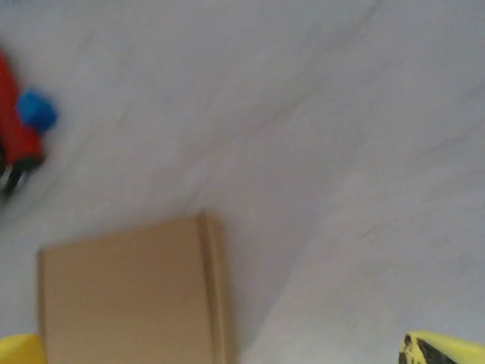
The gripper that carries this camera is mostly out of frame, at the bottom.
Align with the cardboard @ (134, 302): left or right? Easy: left.
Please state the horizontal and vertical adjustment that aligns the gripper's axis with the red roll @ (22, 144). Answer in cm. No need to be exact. Move the gripper 24 cm left and 4 cm down.
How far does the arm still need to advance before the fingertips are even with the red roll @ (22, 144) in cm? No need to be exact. About 36 cm, forward only.
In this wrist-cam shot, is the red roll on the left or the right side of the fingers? Pretty sure it's left.
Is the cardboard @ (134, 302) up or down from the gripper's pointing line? Move the gripper down.
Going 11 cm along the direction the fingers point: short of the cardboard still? yes
